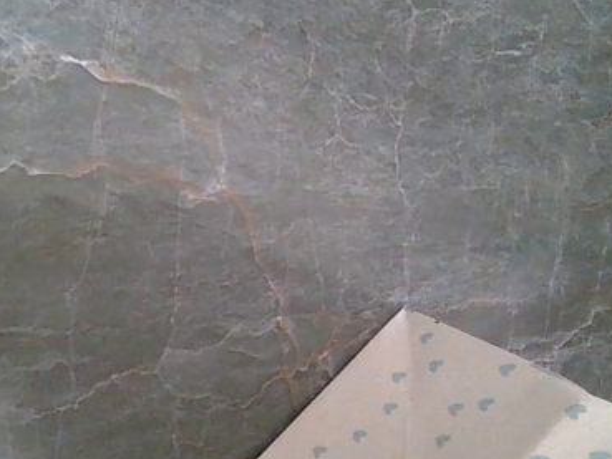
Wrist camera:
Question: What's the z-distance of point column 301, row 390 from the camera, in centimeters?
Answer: It's 16.3 cm away.

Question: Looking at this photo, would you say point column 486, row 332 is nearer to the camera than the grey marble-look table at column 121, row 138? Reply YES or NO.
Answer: NO

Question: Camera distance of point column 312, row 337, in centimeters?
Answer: The depth is 16.2 cm.

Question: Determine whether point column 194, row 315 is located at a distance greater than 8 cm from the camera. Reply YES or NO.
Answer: YES

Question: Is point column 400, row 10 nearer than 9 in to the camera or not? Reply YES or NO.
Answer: YES

